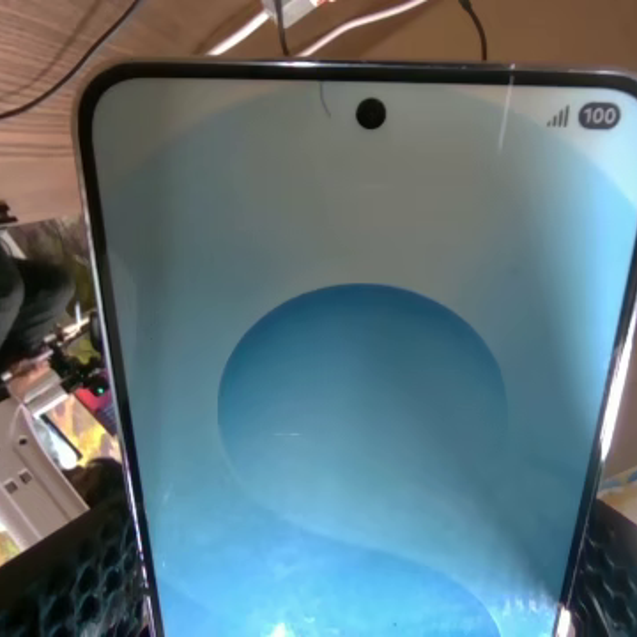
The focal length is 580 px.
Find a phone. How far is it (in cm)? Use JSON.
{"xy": [372, 222], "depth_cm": 7.3}
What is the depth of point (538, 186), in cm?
7.1
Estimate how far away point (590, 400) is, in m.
0.080
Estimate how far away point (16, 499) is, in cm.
39.2
